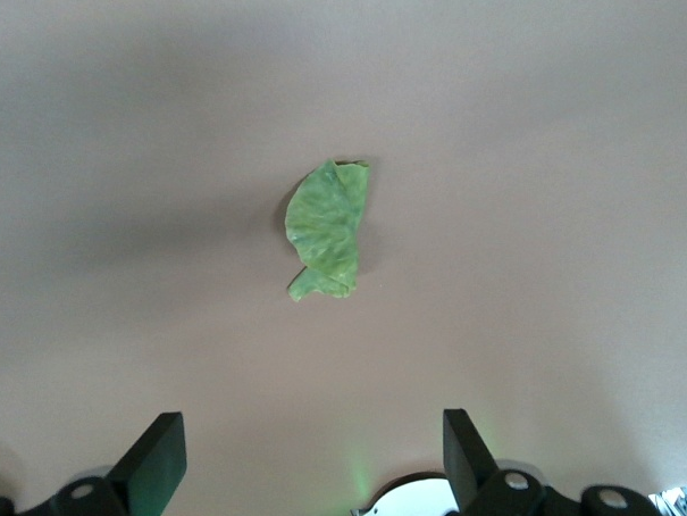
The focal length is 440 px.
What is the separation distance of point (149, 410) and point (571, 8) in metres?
0.54

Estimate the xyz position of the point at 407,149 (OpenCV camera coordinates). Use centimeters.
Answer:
(5.2, -8.9, 35.9)

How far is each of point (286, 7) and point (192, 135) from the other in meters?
0.11

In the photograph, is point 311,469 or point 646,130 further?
point 311,469

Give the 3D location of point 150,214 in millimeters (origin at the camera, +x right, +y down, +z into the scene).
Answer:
(-159, -36, 360)

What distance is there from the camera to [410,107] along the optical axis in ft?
1.12

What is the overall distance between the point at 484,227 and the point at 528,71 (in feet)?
0.45

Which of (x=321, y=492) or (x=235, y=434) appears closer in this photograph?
(x=235, y=434)

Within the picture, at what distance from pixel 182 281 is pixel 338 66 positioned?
229 millimetres

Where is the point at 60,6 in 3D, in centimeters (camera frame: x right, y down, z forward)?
(-18.1, -16.1, 27.8)

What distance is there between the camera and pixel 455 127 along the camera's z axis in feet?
1.16

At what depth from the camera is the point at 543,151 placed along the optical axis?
14.80 inches

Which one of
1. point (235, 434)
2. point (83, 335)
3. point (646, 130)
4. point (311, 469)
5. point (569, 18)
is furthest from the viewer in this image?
point (311, 469)

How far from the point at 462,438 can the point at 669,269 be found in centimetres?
46.9

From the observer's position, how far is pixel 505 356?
0.51m

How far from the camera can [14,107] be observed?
0.30 meters

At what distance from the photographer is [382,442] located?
56.4 cm

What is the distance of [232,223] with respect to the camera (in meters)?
0.37

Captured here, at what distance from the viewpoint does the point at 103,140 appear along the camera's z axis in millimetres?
325

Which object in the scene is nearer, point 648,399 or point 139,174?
point 139,174

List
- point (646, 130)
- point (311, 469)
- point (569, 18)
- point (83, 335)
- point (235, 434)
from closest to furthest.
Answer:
point (569, 18) → point (646, 130) → point (83, 335) → point (235, 434) → point (311, 469)

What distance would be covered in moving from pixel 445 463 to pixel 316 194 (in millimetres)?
257

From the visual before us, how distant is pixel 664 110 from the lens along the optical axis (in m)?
0.37
